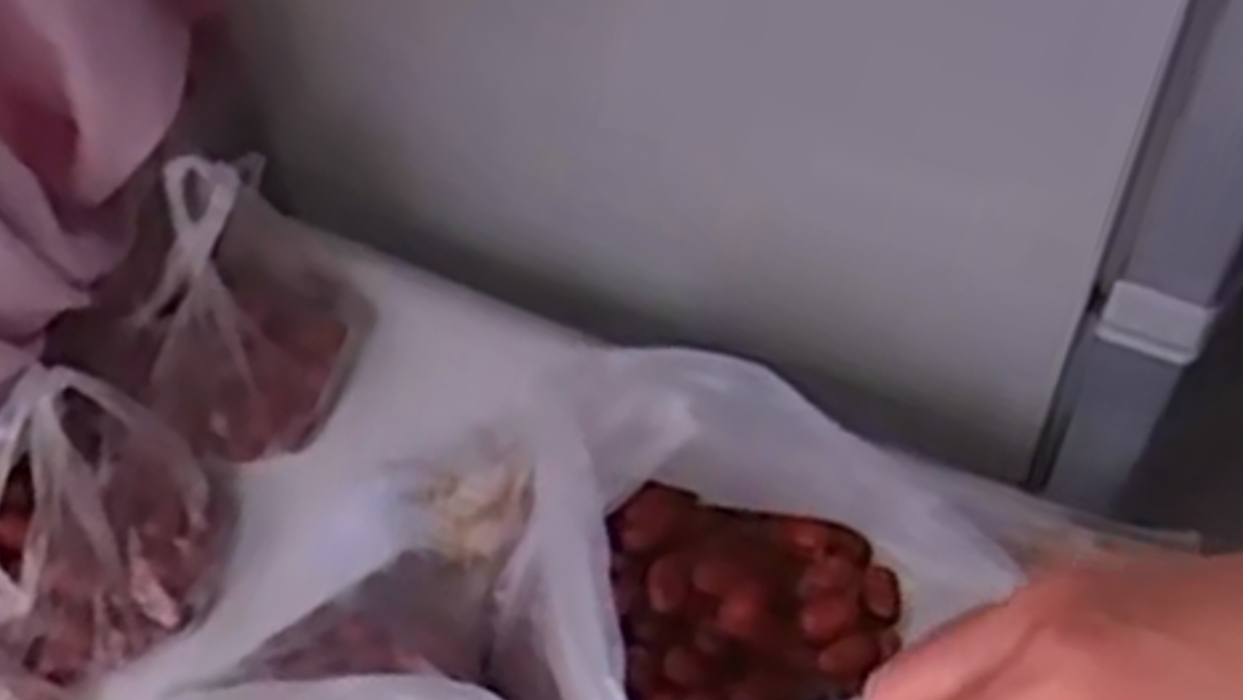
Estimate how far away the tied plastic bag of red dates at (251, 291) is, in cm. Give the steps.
Endpoints: (234, 164), (234, 465)
True span ≈ 15.0 cm
Apparent span = 465 - 164 = 301 px
Focal length ≈ 1780 px
Depth = focal length · true span / apparent span = 1780 · 15.0 / 301 = 88.7 cm
